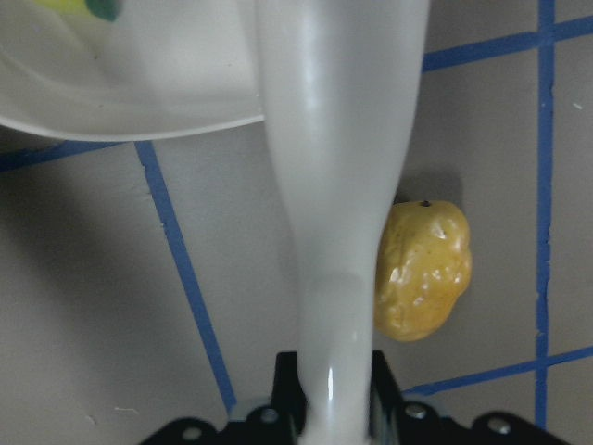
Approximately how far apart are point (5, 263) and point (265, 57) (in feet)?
0.793

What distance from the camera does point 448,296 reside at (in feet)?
0.796

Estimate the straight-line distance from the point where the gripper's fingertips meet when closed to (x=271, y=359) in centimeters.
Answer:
15.8

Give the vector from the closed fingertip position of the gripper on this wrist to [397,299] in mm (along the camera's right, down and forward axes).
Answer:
(43, -15, 82)

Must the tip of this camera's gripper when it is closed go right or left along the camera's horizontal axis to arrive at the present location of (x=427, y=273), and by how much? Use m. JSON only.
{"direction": "right", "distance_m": 0.058}

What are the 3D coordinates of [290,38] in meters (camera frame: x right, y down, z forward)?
(-0.003, -0.044, 0.105)

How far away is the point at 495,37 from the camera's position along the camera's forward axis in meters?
0.244

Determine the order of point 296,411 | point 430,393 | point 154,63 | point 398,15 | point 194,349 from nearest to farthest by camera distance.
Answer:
point 398,15
point 296,411
point 154,63
point 194,349
point 430,393

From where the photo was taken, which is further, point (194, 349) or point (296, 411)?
point (194, 349)

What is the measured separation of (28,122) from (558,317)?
14.33 inches

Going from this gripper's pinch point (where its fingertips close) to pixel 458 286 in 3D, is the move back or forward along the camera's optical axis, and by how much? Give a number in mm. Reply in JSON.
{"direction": "forward", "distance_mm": 82}

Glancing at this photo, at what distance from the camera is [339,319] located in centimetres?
11.9

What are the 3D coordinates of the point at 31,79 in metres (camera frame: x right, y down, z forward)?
(-0.143, -0.074, 0.224)

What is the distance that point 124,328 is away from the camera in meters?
0.289

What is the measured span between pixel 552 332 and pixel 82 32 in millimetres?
369

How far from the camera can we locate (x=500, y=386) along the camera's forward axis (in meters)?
0.337

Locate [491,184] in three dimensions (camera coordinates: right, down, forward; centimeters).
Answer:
(12.2, -2.2, 27.6)

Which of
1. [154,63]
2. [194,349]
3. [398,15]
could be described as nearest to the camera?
[398,15]

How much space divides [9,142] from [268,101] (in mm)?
199

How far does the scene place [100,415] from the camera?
31.2cm

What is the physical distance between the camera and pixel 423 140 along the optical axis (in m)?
0.262

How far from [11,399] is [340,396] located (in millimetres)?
289

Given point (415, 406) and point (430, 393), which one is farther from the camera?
point (430, 393)

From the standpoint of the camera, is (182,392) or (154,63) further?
(182,392)

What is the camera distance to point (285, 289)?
28.9 cm

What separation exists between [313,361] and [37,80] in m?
0.210

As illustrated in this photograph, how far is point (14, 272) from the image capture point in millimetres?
268
